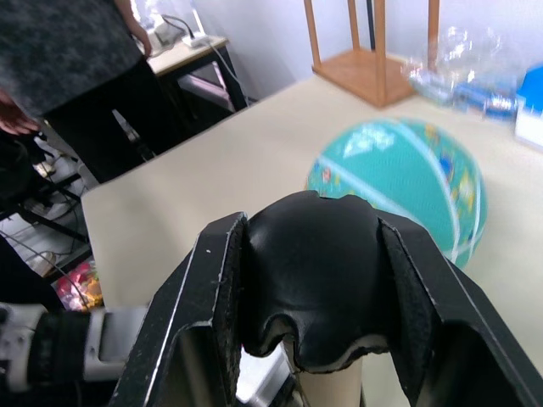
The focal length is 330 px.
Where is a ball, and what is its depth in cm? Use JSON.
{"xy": [402, 164], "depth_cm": 27.0}
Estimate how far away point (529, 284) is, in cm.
31.5
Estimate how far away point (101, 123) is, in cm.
92.1
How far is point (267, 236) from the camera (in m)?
0.08
